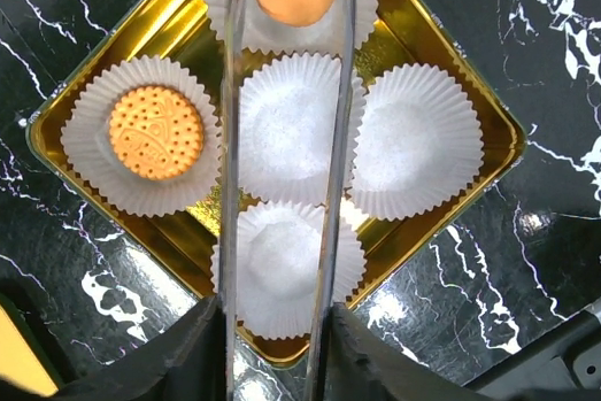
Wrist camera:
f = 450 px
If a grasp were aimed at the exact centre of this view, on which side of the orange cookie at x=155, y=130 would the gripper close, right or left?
Right.
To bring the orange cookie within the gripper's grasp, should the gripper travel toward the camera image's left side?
Yes.
